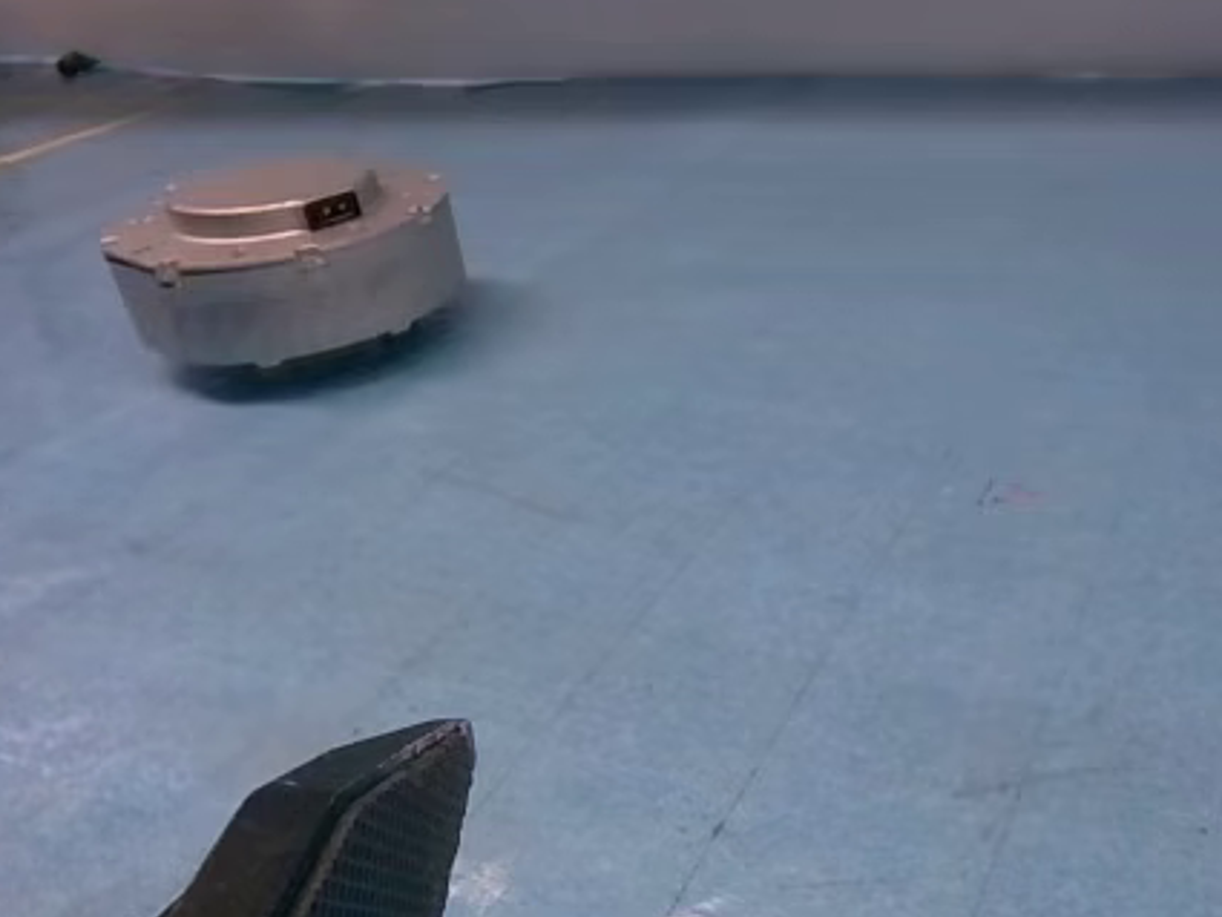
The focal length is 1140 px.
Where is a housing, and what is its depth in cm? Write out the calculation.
Position in the image: (286, 260)
Endpoints: (125, 299), (451, 218)
Size in the image = sqrt((451 - 125)^2 + (299 - 218)^2) = 336 px
Actual size ≈ 9.0 cm
Depth = focal length * actual size / size in the image = 1140 * 9.0 / 336 = 30.5 cm
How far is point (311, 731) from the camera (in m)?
0.193
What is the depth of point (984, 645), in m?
0.195
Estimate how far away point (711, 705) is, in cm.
19.0
